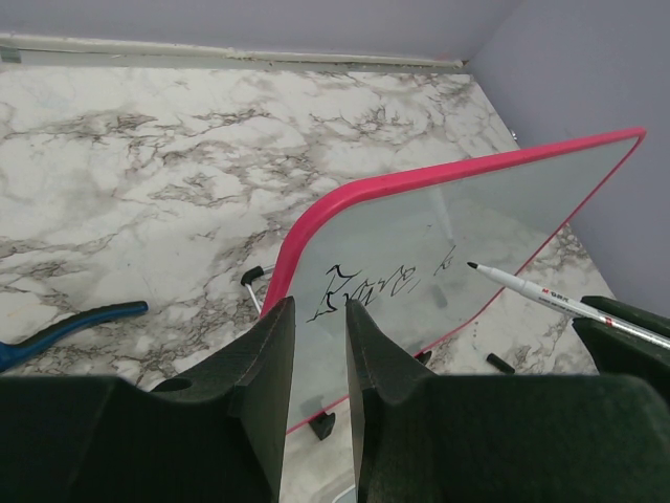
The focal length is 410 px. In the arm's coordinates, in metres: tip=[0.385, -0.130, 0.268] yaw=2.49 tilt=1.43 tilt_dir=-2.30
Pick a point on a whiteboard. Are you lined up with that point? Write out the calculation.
Whiteboard: at (394, 252)
Spot straight below the gripper: (194, 417)
Offset right in the image ~ 0.043 m
Offset up in the image ~ 0.042 m
Image right, in the arm's axes = (cos(yaw), sin(yaw)) = (cos(2.49), sin(2.49)) = (-0.795, 0.606)
Image up, in the arm's axes = (-sin(yaw), cos(yaw)) = (-0.606, -0.795)
Move = offset right * image right + offset up * image up = 0.043 * (-0.795, 0.606) + 0.042 * (-0.606, -0.795) = (-0.060, -0.007) m
New position = tip + move = (0.385, -0.130) + (-0.060, -0.007) = (0.325, -0.137) m
Distance to move = sqrt((-0.060)**2 + (-0.007)**2) = 0.060 m
Lined up (within 0.02 m)? 0.060 >= 0.02, so no
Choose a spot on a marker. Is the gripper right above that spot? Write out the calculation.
Marker: at (555, 301)
Spot straight below the gripper: (194, 417)
Offset right in the image ~ 0.159 m
Offset up in the image ~ 0.041 m
Image right, in the arm's axes = (cos(yaw), sin(yaw)) = (cos(2.49), sin(2.49)) = (-0.795, 0.606)
Image up, in the arm's axes = (-sin(yaw), cos(yaw)) = (-0.606, -0.795)
Move = offset right * image right + offset up * image up = 0.159 * (-0.795, 0.606) + 0.041 * (-0.606, -0.795) = (-0.151, 0.064) m
New position = tip + move = (0.385, -0.130) + (-0.151, 0.064) = (0.234, -0.066) m
Distance to move = sqrt((-0.151)**2 + 0.064**2) = 0.164 m
Lined up (within 0.02 m)? 0.164 >= 0.02, so no
